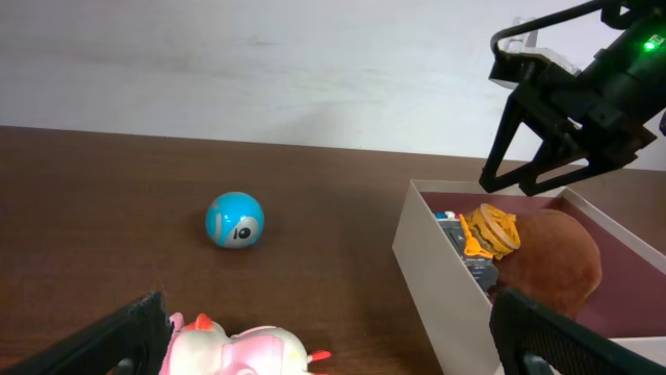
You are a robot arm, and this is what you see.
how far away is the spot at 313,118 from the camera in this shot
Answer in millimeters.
600 millimeters.
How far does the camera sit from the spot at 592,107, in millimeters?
226 millimeters.
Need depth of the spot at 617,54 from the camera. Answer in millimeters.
231 millimeters.
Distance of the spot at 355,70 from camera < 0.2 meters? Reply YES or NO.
NO.
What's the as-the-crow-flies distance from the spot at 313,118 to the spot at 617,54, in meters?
0.437 meters.
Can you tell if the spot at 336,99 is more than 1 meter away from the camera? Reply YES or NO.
NO.
